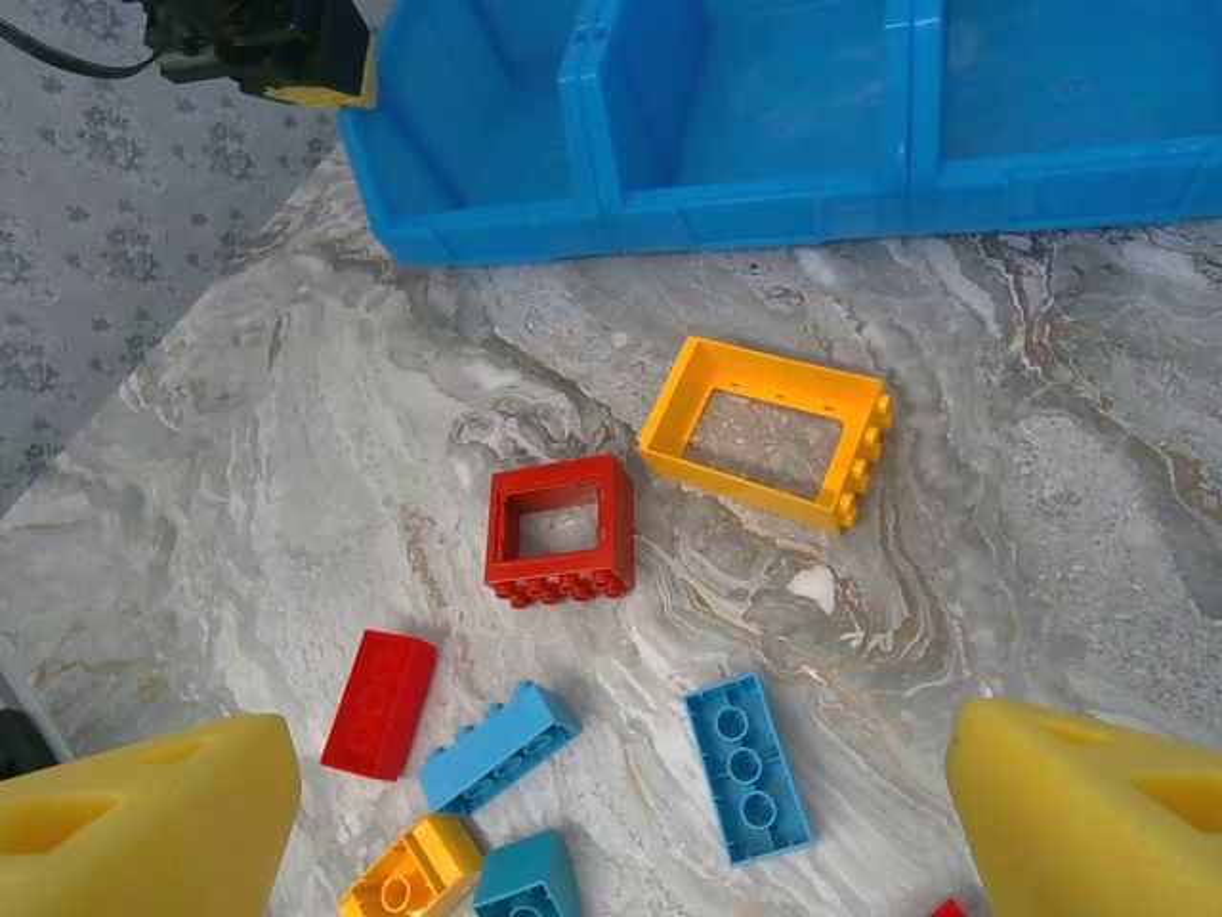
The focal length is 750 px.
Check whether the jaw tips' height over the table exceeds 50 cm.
no
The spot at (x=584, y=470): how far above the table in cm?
It's 3 cm up.
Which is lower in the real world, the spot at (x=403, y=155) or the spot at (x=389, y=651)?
It's the spot at (x=389, y=651).
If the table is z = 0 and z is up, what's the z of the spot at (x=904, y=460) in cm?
It's 0 cm up.
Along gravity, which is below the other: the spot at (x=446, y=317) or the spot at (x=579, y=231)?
It's the spot at (x=446, y=317).
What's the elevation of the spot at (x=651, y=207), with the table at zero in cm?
It's 5 cm up.
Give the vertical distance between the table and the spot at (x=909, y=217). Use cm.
Its height is 4 cm.
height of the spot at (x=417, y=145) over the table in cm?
It's 7 cm up.
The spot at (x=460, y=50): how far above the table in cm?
Its height is 7 cm.
